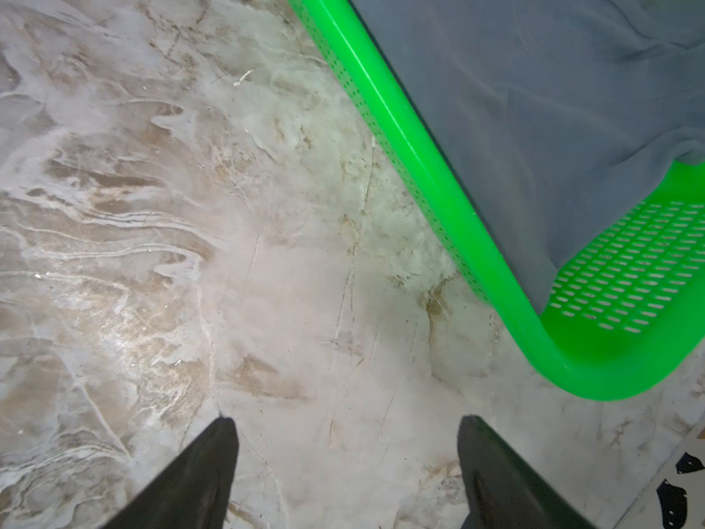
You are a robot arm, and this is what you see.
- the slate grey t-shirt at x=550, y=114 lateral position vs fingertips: 12.6cm to the right
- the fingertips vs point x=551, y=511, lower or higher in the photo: higher
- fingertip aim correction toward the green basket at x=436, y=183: 3.9cm to the right, then 5.7cm up
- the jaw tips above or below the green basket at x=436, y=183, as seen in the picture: below
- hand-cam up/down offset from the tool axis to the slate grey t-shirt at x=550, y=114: 8.3cm up
